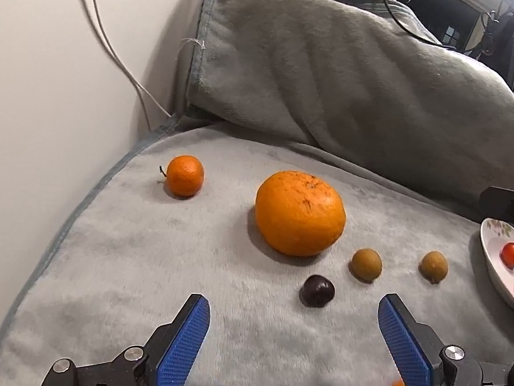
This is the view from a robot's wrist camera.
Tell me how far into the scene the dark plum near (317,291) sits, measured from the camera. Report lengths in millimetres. 187 mm
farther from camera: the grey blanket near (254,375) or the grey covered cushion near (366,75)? The grey covered cushion
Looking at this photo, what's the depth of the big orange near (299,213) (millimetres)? 191 mm
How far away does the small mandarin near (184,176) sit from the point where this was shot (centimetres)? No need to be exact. 22 cm
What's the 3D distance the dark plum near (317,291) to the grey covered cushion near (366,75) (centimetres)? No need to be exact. 23 cm
